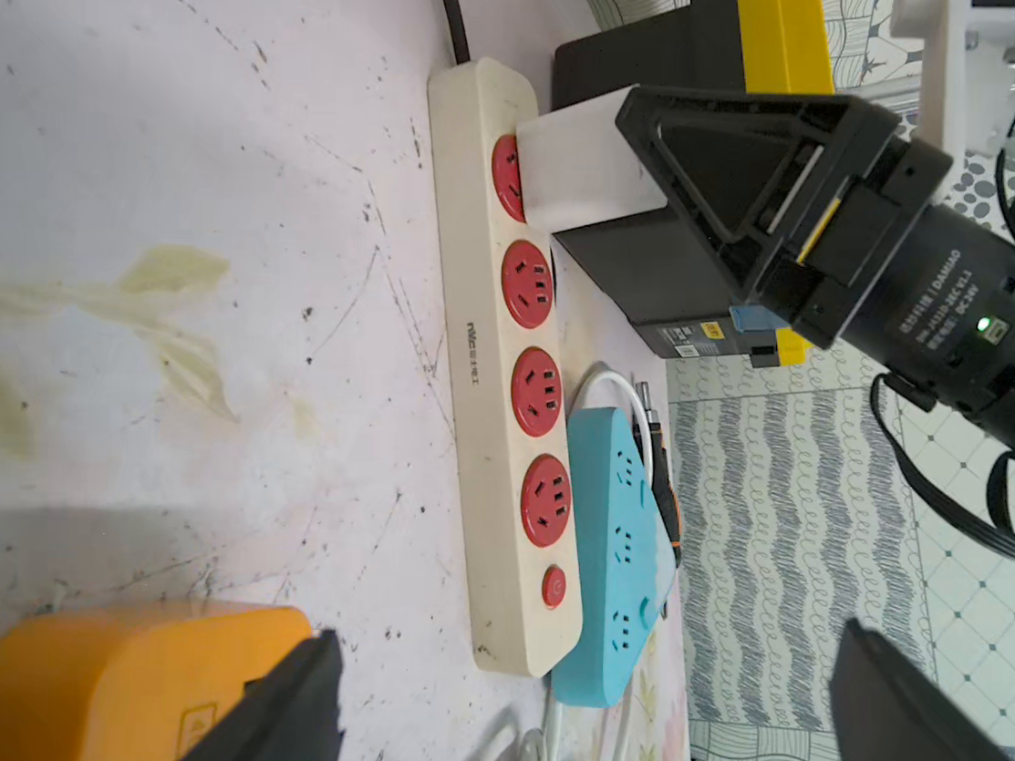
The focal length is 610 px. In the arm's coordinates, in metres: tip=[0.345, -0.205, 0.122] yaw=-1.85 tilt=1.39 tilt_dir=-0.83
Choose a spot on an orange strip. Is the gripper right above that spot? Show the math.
Orange strip: pixel (108, 699)
Where the gripper would land: (223, 678)
Gap right in the image ~ -0.021 m
Gap up in the image ~ -0.003 m
Image right, in the arm's axes = (cos(yaw), sin(yaw)) = (cos(-1.85), sin(-1.85)) = (-0.276, -0.961)
Image up, in the arm's axes = (-sin(yaw), cos(yaw)) = (0.961, -0.276)
Move = gap right * image right + gap up * image up = -0.021 * (-0.276, -0.961) + (-0.003) * (0.961, -0.276) = (0.003, 0.021) m
Goal = tip + move = (0.345, -0.205) + (0.003, 0.021) = (0.348, -0.184) m
Length of the move = sqrt(0.003**2 + 0.021**2) = 0.021 m
Lined up (within 0.02 m)? 0.021 >= 0.02, so no
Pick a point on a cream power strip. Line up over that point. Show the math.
Cream power strip: pixel (495, 379)
Where the gripper would land: (223, 678)
Gap right in the image ~ 0.105 m
Gap up in the image ~ 0.106 m
Image right, in the arm's axes = (cos(yaw), sin(yaw)) = (cos(-1.85), sin(-1.85)) = (-0.276, -0.961)
Image up, in the arm's axes = (-sin(yaw), cos(yaw)) = (0.961, -0.276)
Move = gap right * image right + gap up * image up = 0.105 * (-0.276, -0.961) + 0.106 * (0.961, -0.276) = (0.073, -0.130) m
Goal = tip + move = (0.345, -0.205) + (0.073, -0.130) = (0.418, -0.335) m
Length of the move = sqrt(0.073**2 + (-0.130)**2) = 0.149 m
Lined up before moving (within 0.02 m)? 0.149 >= 0.02, so no
